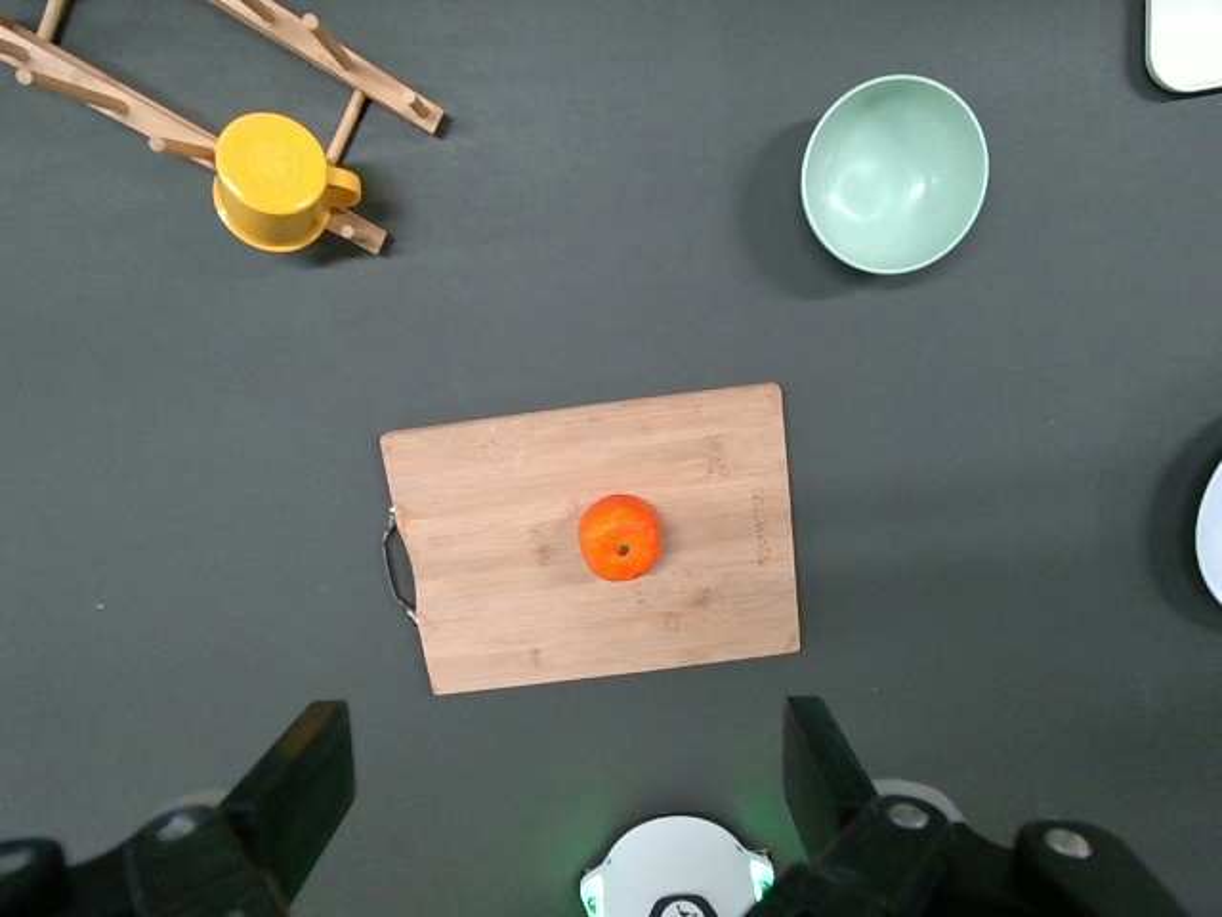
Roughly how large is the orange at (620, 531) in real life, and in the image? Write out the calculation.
Real span: about 6.6 cm
Endpoints: (620, 495), (620, 579)
Apparent span = 579 - 495 = 84 px
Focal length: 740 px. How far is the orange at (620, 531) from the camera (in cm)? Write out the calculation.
Distance = focal length * real span / apparent span = 740 * 6.6 / 84 = 58.1 cm
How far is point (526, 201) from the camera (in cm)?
57.8
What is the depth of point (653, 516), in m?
0.585
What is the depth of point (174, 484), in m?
0.624
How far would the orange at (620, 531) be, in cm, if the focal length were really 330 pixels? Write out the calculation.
Distance = focal length * real span / apparent span = 330 * 6.6 / 84 = 25.9 cm
